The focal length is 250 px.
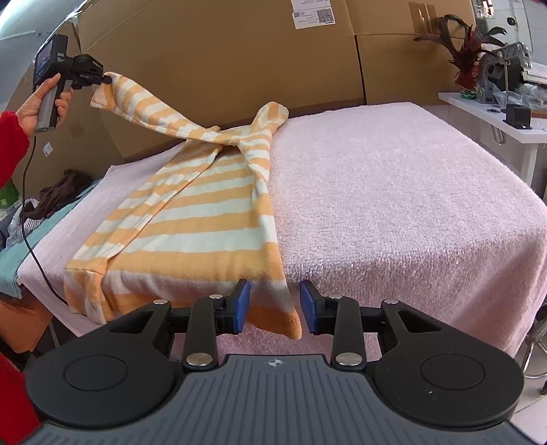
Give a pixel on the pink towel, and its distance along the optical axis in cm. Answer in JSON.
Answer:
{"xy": [393, 192], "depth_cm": 20.3}

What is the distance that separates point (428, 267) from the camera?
0.14m

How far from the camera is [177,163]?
0.42 metres

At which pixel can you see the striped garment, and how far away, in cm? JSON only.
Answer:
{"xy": [205, 219], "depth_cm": 23.8}

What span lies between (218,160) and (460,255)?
337 mm

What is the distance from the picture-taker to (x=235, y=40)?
1.368 feet

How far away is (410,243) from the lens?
0.503 ft

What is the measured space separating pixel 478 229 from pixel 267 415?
0.18 metres

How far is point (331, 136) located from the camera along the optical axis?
0.35m

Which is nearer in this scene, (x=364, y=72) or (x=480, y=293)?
(x=480, y=293)

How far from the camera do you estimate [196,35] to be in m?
0.41

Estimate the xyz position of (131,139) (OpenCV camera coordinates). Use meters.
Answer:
(-0.394, -0.222, 0.593)

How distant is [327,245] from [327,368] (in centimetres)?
12.5

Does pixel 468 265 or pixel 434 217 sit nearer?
pixel 468 265

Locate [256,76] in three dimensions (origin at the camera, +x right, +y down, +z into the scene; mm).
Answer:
(-41, -299, 469)

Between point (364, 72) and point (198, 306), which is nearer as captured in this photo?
point (198, 306)

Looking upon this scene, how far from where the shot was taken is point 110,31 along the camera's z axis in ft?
1.29

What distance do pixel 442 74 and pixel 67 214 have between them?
0.94 m

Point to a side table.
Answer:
(496, 116)

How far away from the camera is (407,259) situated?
0.14m
